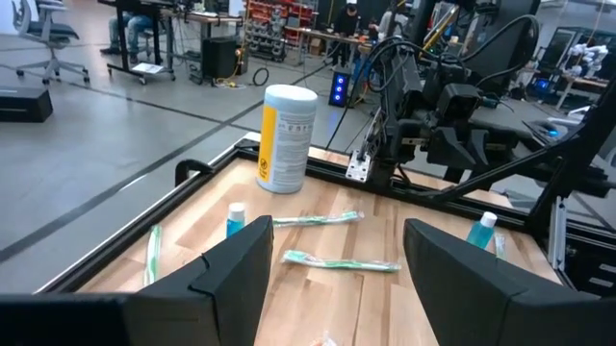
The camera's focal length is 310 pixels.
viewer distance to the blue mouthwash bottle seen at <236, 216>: 46cm
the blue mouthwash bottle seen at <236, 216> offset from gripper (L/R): 12cm to the left
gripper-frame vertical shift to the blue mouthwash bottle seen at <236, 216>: 16cm down
